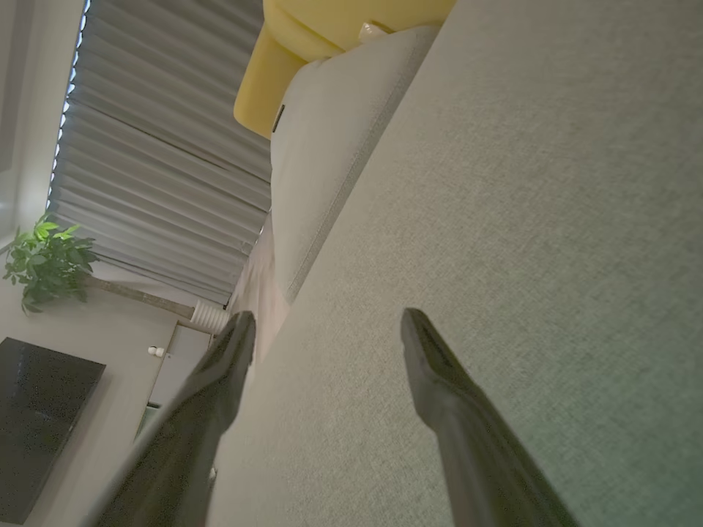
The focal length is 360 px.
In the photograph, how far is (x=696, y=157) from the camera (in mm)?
128

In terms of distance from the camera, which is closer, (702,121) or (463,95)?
(702,121)

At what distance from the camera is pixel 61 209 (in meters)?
3.537

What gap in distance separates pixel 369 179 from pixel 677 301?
296 mm

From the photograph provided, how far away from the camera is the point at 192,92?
336.6 centimetres

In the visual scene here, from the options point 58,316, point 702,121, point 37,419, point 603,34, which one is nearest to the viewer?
point 702,121

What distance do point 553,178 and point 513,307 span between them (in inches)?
2.43

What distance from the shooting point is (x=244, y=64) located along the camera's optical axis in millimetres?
3370

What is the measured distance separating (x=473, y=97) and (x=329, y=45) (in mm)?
1520

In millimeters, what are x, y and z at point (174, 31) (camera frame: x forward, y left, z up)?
(3133, 1539, 2027)

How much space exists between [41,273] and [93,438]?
1532mm

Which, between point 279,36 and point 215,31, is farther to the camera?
point 215,31

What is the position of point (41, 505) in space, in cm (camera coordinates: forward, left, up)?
(176.1, 177.1, -138.0)

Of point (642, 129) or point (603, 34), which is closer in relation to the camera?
point (642, 129)

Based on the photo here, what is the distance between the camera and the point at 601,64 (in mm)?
176

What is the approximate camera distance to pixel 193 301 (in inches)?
156.33

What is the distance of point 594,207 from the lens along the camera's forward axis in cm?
15.2

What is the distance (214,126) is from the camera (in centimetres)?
353.4

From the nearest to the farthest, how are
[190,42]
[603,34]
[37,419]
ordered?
[603,34], [37,419], [190,42]

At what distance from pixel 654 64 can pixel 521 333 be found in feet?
0.394

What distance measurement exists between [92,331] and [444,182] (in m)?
3.680

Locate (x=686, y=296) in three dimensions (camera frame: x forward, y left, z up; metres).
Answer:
(0.116, -0.104, -0.010)

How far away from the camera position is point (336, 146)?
2.230ft
